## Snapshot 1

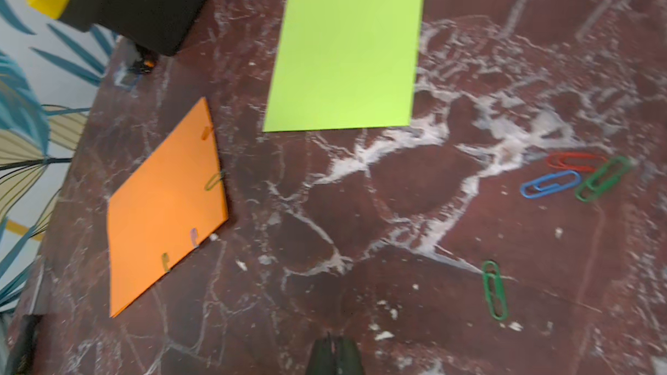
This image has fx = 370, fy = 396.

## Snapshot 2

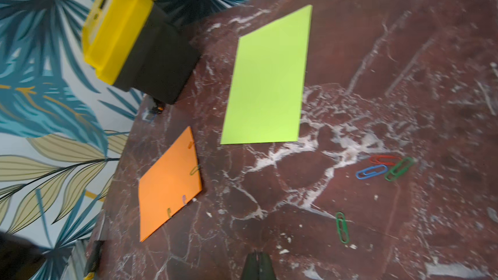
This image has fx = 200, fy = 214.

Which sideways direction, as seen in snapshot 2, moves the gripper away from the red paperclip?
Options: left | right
left
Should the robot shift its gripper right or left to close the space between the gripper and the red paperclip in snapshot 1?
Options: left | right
right
